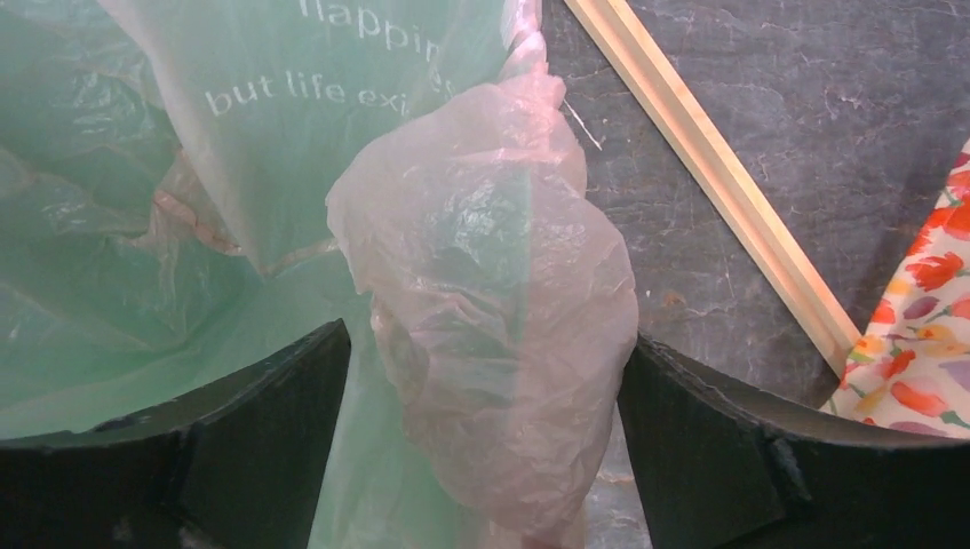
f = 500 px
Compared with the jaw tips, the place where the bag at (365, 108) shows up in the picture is higher.
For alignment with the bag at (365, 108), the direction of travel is left.
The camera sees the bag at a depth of 7.1 in.
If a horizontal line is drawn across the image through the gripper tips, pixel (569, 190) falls above it.
